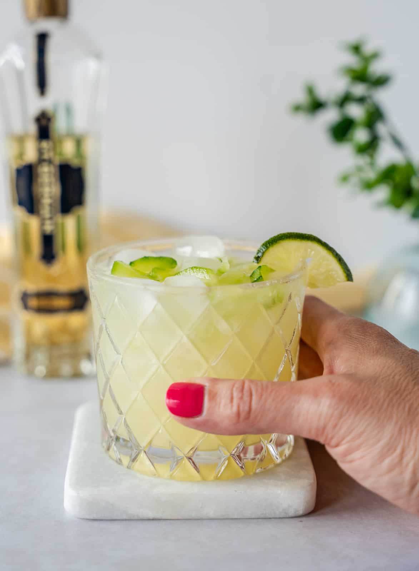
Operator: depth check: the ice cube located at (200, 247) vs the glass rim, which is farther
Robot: the ice cube
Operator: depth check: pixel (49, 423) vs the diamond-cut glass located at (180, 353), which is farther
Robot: pixel (49, 423)
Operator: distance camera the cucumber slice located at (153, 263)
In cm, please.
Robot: approximately 37.6 centimeters
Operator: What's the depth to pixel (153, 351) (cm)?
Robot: approximately 36.2 centimeters
